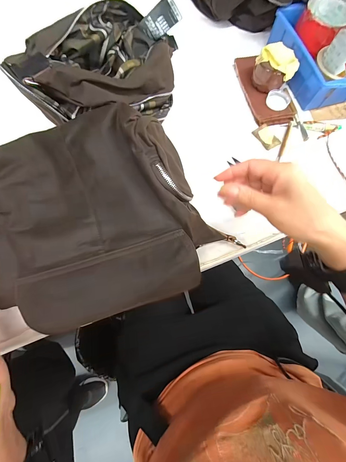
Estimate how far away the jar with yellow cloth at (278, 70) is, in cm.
38.9
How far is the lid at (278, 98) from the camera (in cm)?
39.9
